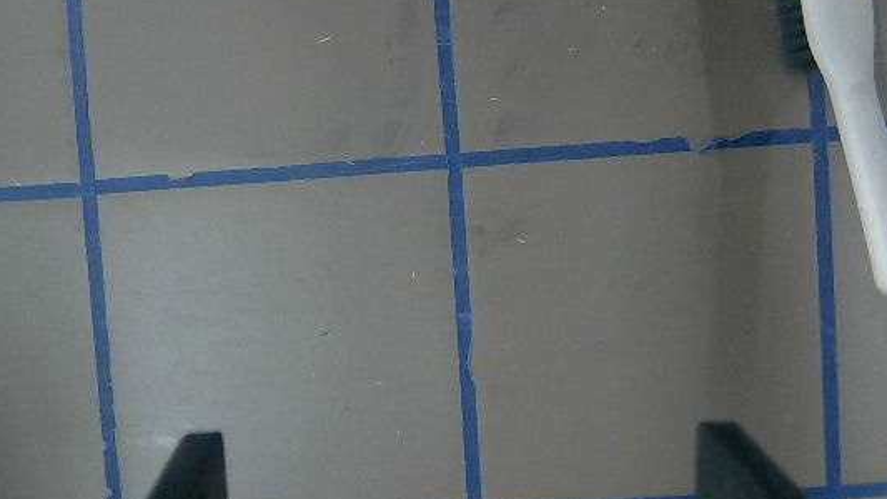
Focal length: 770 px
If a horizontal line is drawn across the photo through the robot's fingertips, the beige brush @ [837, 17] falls above it.
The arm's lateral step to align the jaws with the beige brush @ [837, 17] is 23.9 cm to the right.
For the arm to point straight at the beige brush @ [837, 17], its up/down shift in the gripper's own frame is 11.4 cm up.
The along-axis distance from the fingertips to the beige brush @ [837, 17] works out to 30.0 cm.
